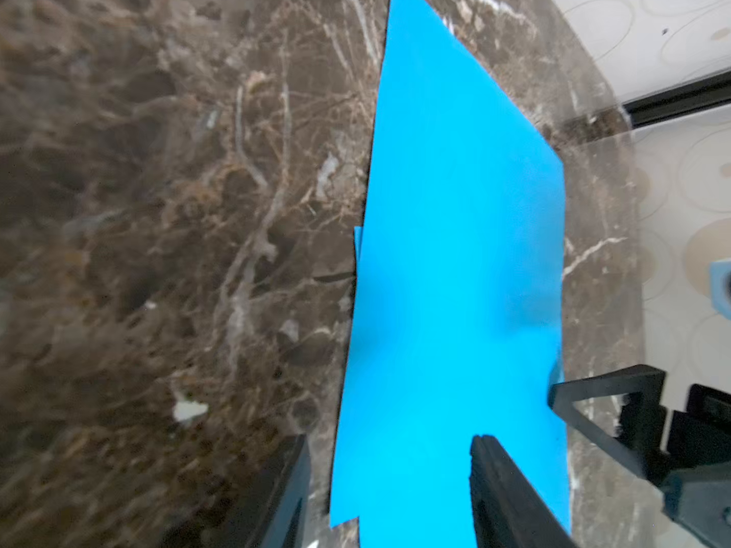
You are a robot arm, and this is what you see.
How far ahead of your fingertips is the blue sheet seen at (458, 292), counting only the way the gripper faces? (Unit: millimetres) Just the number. 74
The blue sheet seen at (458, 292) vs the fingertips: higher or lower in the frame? higher
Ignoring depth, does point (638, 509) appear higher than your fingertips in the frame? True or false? false
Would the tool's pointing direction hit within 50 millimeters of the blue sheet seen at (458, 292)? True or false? true
